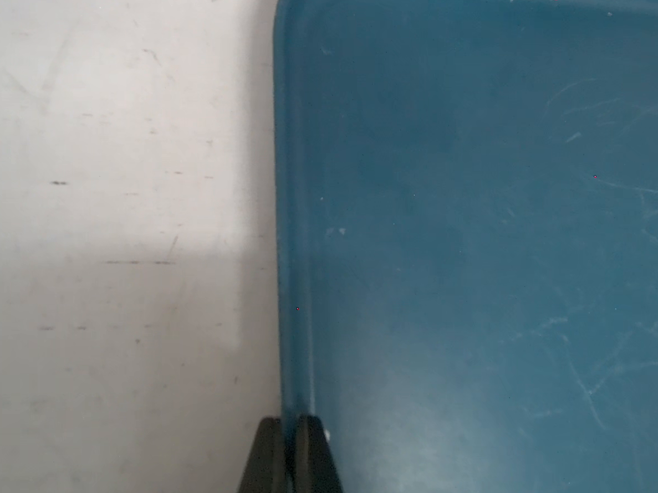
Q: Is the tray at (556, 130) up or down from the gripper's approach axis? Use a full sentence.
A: In the end effector's frame, pointing straight at the tray at (556, 130) requires the gripper to move up.
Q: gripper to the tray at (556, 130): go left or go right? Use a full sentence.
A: For alignment with the tray at (556, 130), the direction of travel is right.
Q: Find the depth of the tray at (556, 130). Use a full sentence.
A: From where the picture was taken, the tray at (556, 130) is about 11.7 centimeters away.
